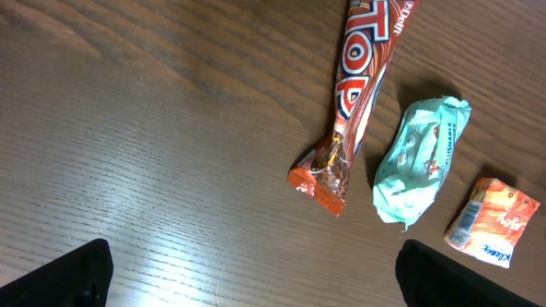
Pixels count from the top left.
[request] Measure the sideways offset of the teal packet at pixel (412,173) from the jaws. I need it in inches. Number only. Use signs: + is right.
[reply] +5.1
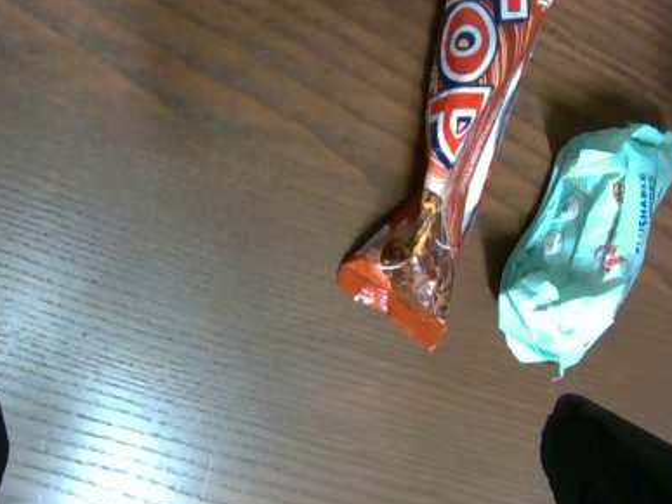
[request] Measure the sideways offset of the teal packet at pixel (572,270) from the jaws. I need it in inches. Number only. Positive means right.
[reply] +5.1
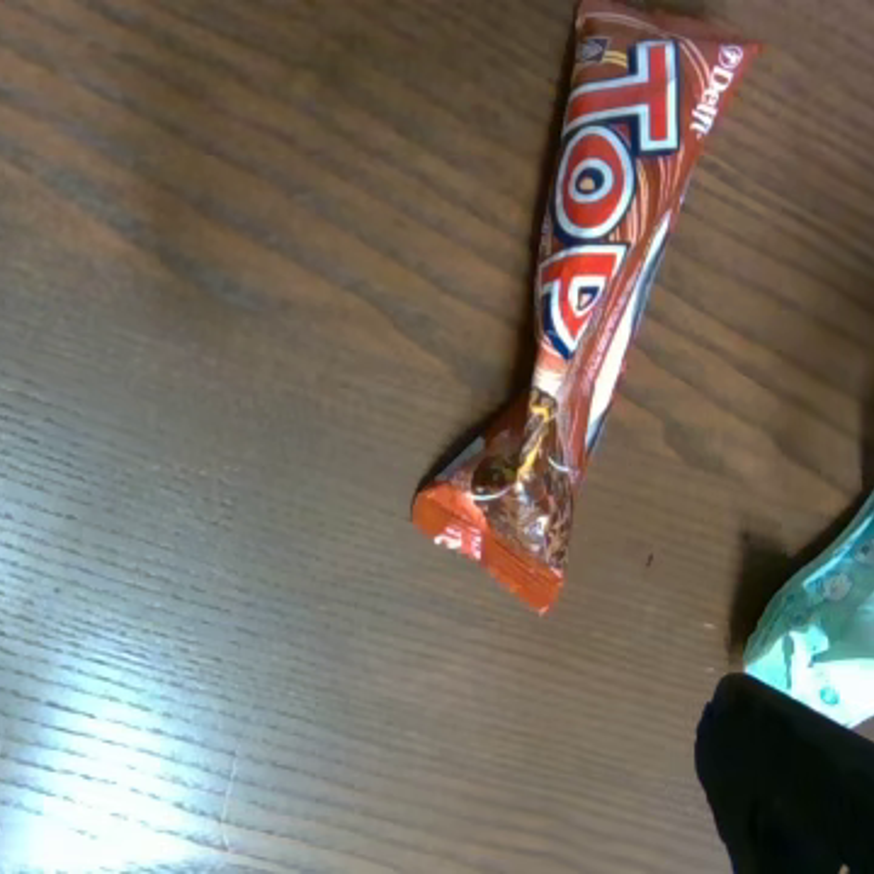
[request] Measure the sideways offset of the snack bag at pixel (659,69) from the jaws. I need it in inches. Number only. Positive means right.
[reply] +3.6
